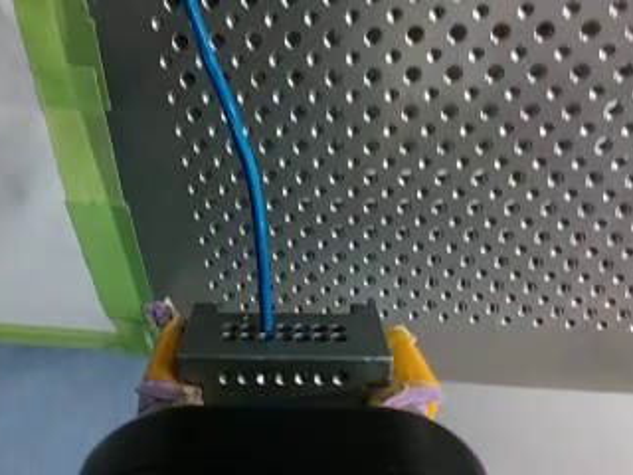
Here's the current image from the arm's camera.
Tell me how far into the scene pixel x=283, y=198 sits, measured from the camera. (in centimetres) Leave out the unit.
36.6
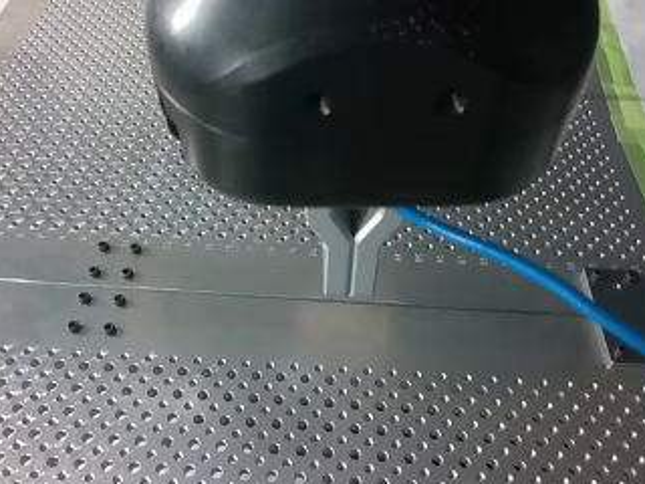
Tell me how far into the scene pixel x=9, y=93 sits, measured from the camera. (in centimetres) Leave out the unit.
72.1
